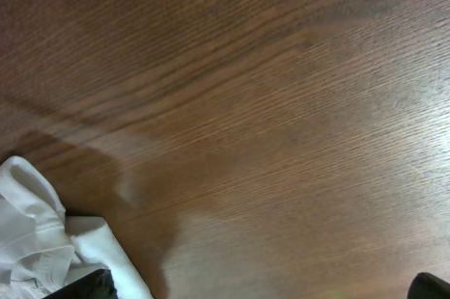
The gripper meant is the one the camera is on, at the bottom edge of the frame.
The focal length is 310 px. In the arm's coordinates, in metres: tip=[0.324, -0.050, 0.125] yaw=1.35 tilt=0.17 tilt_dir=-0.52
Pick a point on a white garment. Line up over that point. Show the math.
White garment: at (20, 258)
Going straight down, the gripper lands at: (273, 112)
Offset right in the image ≈ -0.195 m
Offset up in the image ≈ -0.111 m
Image right, in the arm's axes = (cos(yaw), sin(yaw)) = (cos(1.35), sin(1.35)) = (0.219, 0.976)
Image up, in the arm's axes = (-sin(yaw), cos(yaw)) = (-0.976, 0.219)
Move = offset right × image right + offset up × image up = -0.195 × (0.219, 0.976) + (-0.111) × (-0.976, 0.219) = (0.066, -0.215) m
New position = tip + move = (0.324, -0.050) + (0.066, -0.215) = (0.390, -0.265) m
Length of the move = √(0.066² + (-0.215)²) = 0.225 m
Lined up before moving (within 0.02 m)? 0.225 ≥ 0.02, so no
